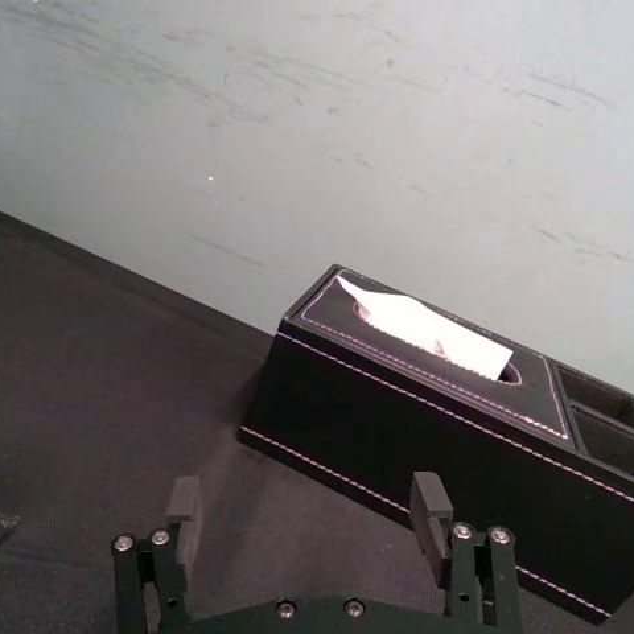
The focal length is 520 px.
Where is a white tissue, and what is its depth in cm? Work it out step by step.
Location: (398, 316)
Opposite edges: (344, 289), (504, 365)
Apparent span = √((504 - 344)² + (365 - 289)²) = 177 px
Actual span ≈ 10.9 cm
Depth = focal length · actual span / apparent span = 520 · 10.9 / 177 = 32.0 cm
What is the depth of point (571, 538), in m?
0.282
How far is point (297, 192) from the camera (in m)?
0.679
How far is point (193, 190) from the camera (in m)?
0.727
